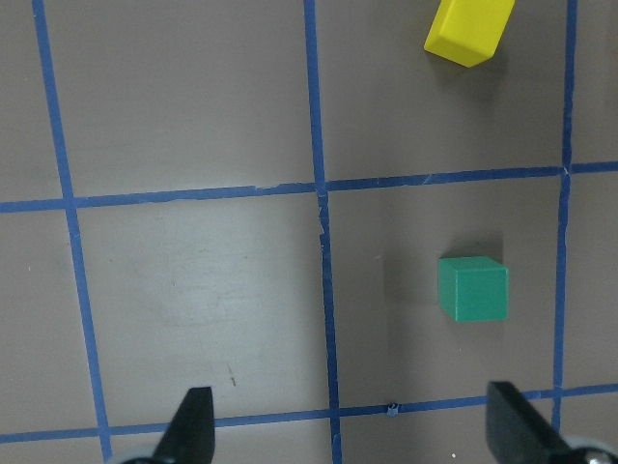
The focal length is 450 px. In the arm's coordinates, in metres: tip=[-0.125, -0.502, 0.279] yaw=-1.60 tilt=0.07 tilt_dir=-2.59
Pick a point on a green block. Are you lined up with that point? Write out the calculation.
Green block: at (472, 288)
Spot straight below the gripper: (313, 244)
Gap right in the picture ≈ 0.143 m
Gap up in the picture ≈ -0.034 m
Picture right, in the arm's axes = (cos(yaw), sin(yaw)) = (cos(-1.60), sin(-1.60)) = (-0.029, -1.000)
Picture up, in the arm's axes = (-sin(yaw), cos(yaw)) = (1.000, -0.029)
Move = gap right · picture right + gap up · picture up = 0.143 · (-0.029, -1.000) + (-0.034) · (1.000, -0.029) = (-0.038, -0.142) m
Target = tip + move = (-0.125, -0.502) + (-0.038, -0.142) = (-0.163, -0.644) m
Length of the move = √((-0.038)² + (-0.142)²) = 0.147 m
Lined up (within 0.02 m)? 0.147 ≥ 0.02, so no
